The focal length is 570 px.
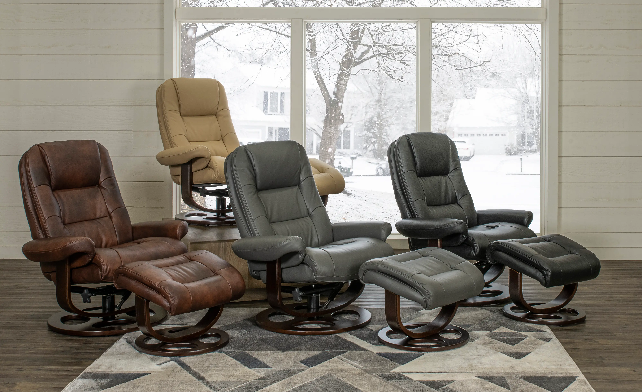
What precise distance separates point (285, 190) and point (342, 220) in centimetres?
207

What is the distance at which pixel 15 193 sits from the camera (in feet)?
16.2

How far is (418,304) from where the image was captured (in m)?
3.41

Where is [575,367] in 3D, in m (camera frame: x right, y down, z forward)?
(1.08, 0.73, 2.43)

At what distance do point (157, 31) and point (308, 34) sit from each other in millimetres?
1290

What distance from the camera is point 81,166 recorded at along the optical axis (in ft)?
10.8

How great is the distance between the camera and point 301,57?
4.97 meters

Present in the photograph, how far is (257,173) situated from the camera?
124 inches

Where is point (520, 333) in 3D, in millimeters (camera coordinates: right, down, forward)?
(1004, 690, 2867)

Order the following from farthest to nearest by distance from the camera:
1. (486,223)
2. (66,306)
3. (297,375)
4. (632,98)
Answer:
(632,98) → (486,223) → (66,306) → (297,375)

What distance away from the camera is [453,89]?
5.06m

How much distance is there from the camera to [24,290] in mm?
3818

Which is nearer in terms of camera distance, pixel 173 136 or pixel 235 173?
pixel 235 173

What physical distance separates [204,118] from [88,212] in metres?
1.32

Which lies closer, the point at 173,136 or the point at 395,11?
the point at 173,136

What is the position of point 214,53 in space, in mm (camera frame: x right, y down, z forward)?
(-935, -1257, 5039)

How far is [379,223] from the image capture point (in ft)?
10.6

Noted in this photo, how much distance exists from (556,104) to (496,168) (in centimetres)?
73

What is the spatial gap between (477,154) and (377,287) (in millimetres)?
1881

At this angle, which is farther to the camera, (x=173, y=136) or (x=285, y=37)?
(x=285, y=37)

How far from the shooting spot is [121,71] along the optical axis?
16.1 feet

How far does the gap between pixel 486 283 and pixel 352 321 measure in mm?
947

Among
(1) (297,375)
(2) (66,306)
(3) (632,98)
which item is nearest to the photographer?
(1) (297,375)
